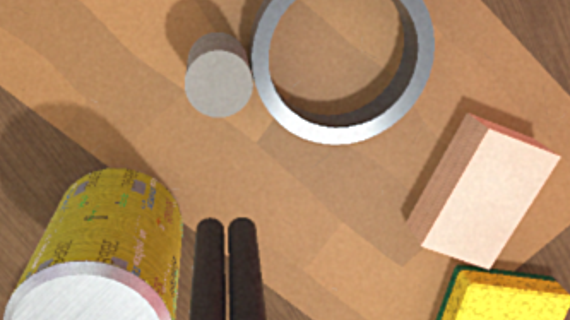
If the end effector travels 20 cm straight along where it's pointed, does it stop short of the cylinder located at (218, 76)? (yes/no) no
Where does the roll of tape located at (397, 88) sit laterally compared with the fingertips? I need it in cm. right by 9.3
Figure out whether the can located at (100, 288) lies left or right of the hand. left
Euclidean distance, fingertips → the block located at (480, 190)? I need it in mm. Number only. 233
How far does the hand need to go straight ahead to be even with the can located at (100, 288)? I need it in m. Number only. 0.090
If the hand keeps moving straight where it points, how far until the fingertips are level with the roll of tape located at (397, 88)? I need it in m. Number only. 0.188
